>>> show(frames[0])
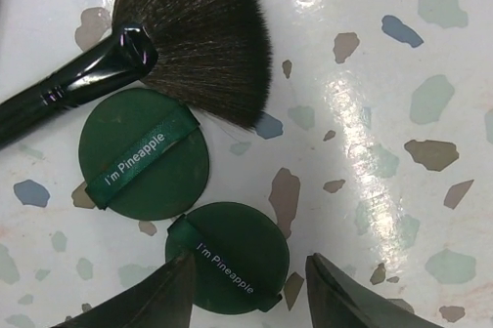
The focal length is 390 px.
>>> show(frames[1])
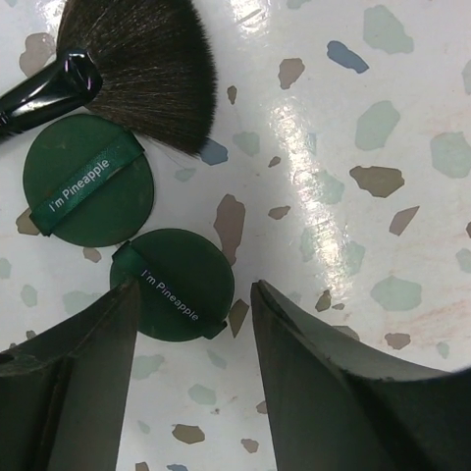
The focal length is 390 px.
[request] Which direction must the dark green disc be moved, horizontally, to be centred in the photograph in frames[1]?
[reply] Right
